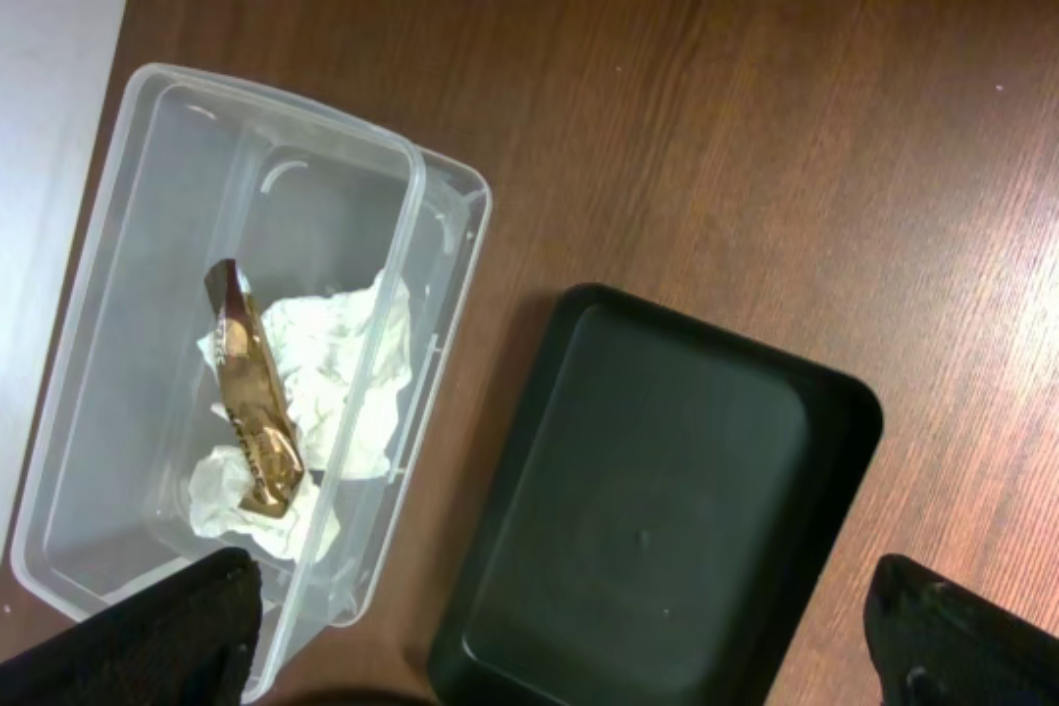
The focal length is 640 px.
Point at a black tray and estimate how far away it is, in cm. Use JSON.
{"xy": [689, 448], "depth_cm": 38.4}
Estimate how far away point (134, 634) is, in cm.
6.9
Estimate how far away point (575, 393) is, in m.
0.399
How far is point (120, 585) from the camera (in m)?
0.398
